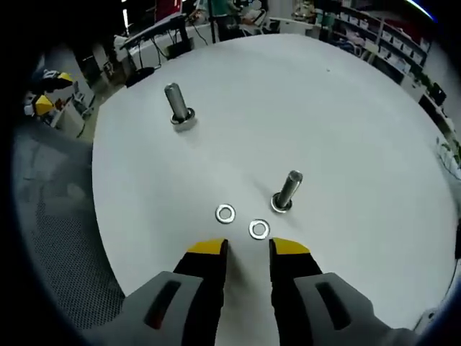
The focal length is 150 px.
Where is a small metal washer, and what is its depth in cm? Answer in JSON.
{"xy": [221, 207], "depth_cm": 14.3}
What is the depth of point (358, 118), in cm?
20.1
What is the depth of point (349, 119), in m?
0.199
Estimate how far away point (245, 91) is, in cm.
23.8
